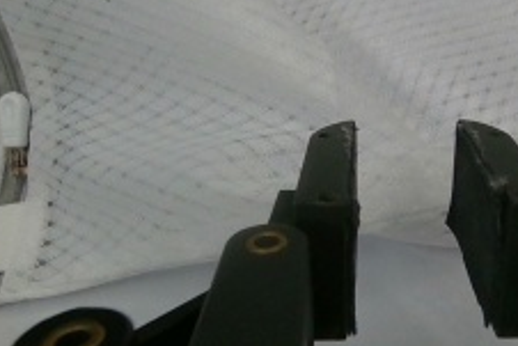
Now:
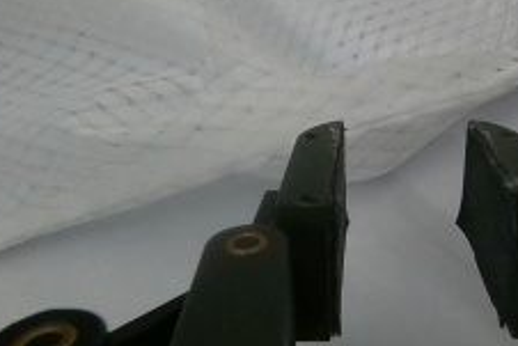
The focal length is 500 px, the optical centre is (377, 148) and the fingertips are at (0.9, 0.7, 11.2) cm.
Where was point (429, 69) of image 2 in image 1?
out of view
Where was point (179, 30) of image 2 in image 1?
[297, 81]
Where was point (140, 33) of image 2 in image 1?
[257, 79]
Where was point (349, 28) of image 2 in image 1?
[454, 87]
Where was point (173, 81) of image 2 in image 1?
[295, 136]
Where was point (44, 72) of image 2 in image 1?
[163, 110]
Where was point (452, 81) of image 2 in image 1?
out of view
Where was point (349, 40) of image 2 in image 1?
[454, 98]
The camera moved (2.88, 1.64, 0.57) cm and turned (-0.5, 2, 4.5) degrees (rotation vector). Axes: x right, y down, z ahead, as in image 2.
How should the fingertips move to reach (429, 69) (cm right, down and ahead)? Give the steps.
Match in image 1: out of view, so can't triangulate
Estimated depth ≈ 14.3 cm
Right of the camera = (x - centre x) × depth / focal length = (429 - 377) × 14.3 / 500 = 1.5 cm
Down from the camera = (y - centre y) × depth / focal length = (69 - 148) × 14.3 / 500 = -2.3 cm
From the fingertips = (right, down, depth) - fingertips = (1.5, -2.3, 14.3) - (0.9, 0.7, 11.2) = (0.6, -3.0, 3.1) cm
If I closed now, would that point be between the fingertips? no
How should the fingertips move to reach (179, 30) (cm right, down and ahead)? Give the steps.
Match in image 1: (297, 81)
Lens distortion: small
Corrected for the turn = (297, 81) rotated by (0.5, -2, -4.5) degrees = (274, 83)
Parallax in x = 274 - 179 = 95 px
Pixels from centre = 274 - 377 = -103 px
Depth = (focal length × move right - pixels from centre × move ahead) / parallax = (500 × 2.88 - (-103) × 0.57) / 95 = (1440 - (-58.71)) / 95 = 1498.71 / 95 = 15.8 cm
Right of the camera = (x - centre x) × depth / focal length = (179 - 377) × 15.8 / 500 = -6.3 cm
Down from the camera = (y - centre y) × depth / focal length = (30 - 148) × 15.8 / 500 = -3.7 cm
From the fingertips = (right, down, depth) - fingertips = (-6.3, -3.7, 15.8) - (0.9, 0.7, 11.2) = (-7.2, -4.4, 4.6) cm
If I closed now, would that point be between the fingertips? no
